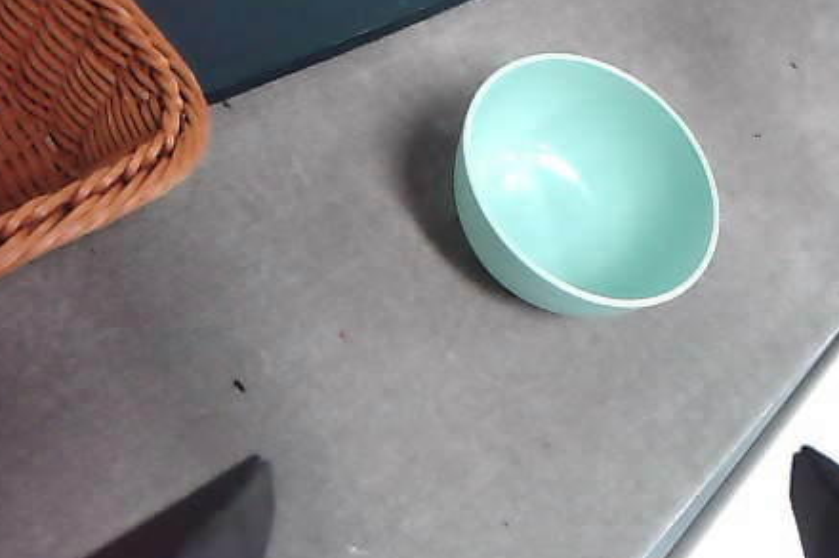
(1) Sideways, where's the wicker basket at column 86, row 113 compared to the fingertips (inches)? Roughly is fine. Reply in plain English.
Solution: The left/right gap between the gripper fingers and the wicker basket measures 6 in left.
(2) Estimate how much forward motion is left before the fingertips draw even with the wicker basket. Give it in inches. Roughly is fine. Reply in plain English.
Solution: The remaining forward travel before the fingers are even with the wicker basket is 8 in.
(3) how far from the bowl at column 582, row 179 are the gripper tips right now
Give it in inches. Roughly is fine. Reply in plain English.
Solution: The gap between the jaw tips and the bowl is about 12 in.
